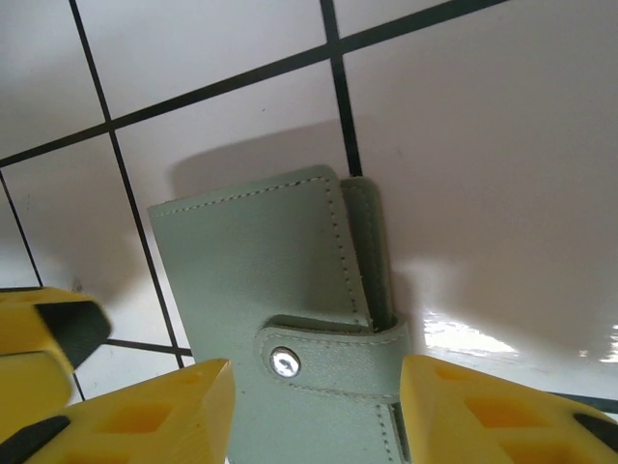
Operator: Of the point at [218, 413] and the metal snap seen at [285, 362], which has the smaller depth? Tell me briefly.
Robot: That's the point at [218, 413].
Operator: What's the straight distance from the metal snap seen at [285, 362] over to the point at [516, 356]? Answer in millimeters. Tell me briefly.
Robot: 64mm or so.
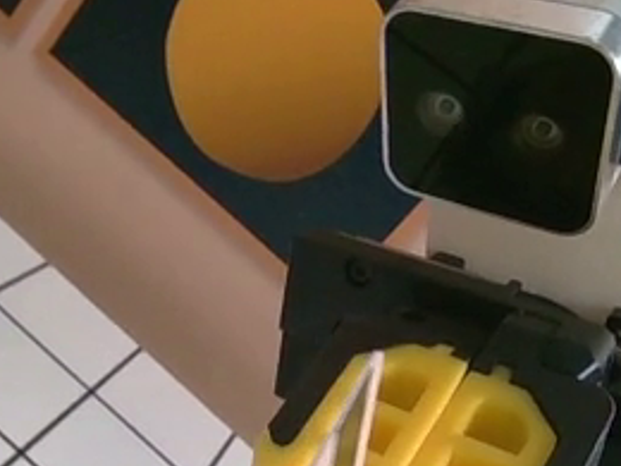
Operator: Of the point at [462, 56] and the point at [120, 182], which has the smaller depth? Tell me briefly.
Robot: That's the point at [462, 56].
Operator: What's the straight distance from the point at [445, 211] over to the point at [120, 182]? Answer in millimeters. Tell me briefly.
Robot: 607mm or so.
